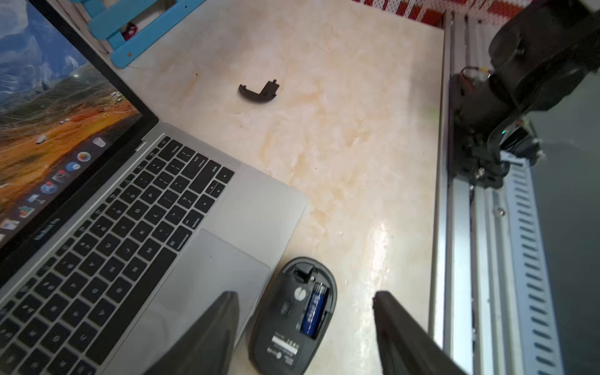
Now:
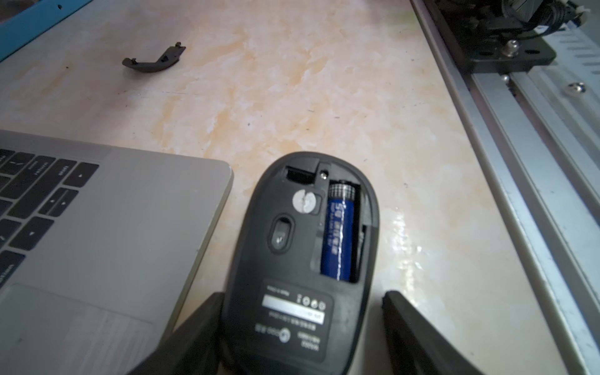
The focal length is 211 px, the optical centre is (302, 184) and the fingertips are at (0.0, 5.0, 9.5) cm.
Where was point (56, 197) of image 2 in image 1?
[213, 185]
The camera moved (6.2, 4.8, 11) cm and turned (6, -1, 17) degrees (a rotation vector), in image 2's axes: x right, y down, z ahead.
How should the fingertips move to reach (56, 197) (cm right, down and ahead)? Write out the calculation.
In image 1: (213, 185)
Lens distortion: small
With the camera's turn undone = (213, 185) rotated by (-6, 1, -17) degrees = (224, 232)
Disparity in x = 224 − 56 = 168 px
Pixels from centre = 224 − 302 = -78 px
Depth = (focal length × move right − pixels from centre × move ahead) ÷ disparity = (211 × 6.2 − (-78) × 11) ÷ 168 = (1308.2 − (-858)) ÷ 168 = 2166.2 ÷ 168 = 12.9 cm
Right of the camera = (x − centre x) × depth ÷ focal length = (56 − 302) × 12.9 ÷ 211 = -15.0 cm
Down from the camera = (y − centre y) × depth ÷ focal length = (197 − 184) × 12.9 ÷ 211 = 0.8 cm
Offset = (right, down, depth) − fingertips = (-15.0, 0.8, 12.9) − (0.0, 5.0, 9.5) = (-15.0, -4.2, 3.4) cm
Is that point where the fingertips would close? no
